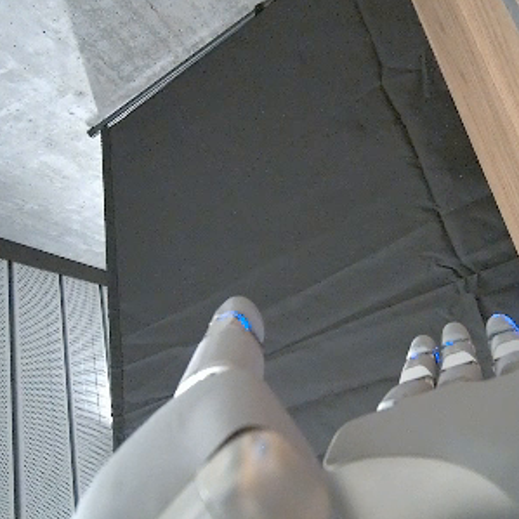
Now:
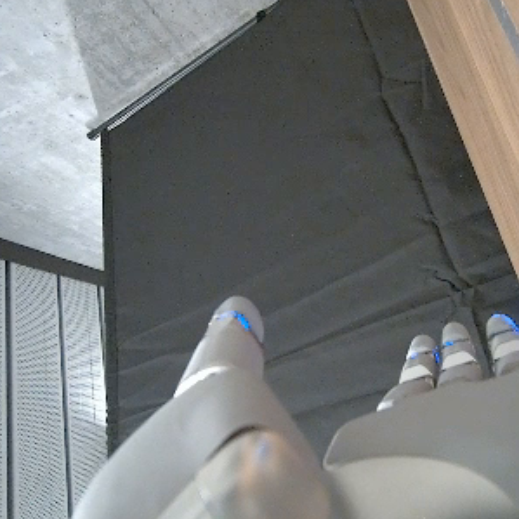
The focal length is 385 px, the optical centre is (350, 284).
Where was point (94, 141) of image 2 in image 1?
[94, 138]
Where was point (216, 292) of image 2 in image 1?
[217, 286]
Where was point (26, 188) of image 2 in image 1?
[28, 187]
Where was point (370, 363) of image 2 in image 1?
[373, 352]
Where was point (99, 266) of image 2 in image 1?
[101, 265]
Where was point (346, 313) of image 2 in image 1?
[349, 302]
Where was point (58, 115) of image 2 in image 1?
[58, 113]
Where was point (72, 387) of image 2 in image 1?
[76, 384]
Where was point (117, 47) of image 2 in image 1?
[116, 43]
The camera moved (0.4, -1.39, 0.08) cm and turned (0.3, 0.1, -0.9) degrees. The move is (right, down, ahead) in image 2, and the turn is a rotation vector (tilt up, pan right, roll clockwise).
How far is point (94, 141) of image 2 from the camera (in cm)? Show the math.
Match in image 1: (94, 138)
Lens distortion: small, but non-square pixels can throw off triangulation
Depth by eye ≈ 114.8 cm
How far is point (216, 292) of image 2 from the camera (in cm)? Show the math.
Match in image 1: (217, 286)
Lens distortion: small
Corrected for the turn = (217, 286) rotated by (-0.3, -0.1, 0.9) degrees = (216, 286)
Shift in y = 286 - 292 = -6 px, too small to triangulate
Depth by eye ≈ 80.8 cm
